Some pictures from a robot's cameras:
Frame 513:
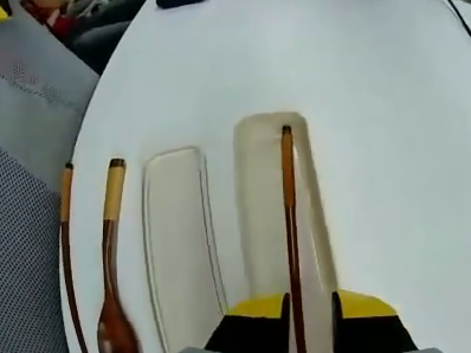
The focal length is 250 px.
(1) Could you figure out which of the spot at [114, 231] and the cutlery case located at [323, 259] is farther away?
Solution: The farther one is the spot at [114, 231].
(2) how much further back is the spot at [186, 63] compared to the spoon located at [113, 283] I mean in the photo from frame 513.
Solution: By about 9 cm.
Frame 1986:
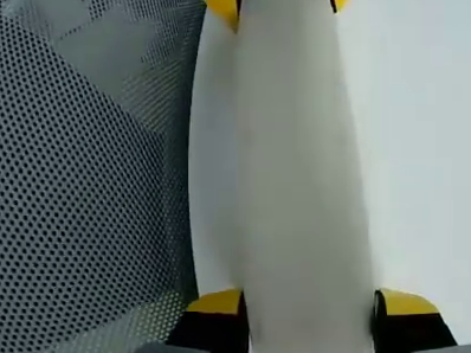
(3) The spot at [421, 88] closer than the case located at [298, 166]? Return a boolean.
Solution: false
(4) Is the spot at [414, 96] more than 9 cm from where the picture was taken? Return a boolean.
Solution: true
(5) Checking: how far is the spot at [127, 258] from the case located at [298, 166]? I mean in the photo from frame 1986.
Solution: Close to 11 cm.
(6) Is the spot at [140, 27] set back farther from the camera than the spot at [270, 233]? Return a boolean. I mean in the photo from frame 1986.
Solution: true
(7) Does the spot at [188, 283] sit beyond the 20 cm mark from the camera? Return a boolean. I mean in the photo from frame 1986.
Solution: false
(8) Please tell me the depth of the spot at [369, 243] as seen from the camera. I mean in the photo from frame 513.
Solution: Around 15 cm.
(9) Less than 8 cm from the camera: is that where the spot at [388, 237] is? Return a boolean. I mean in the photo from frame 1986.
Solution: false
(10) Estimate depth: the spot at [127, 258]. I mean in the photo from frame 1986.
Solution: Approximately 13 cm.
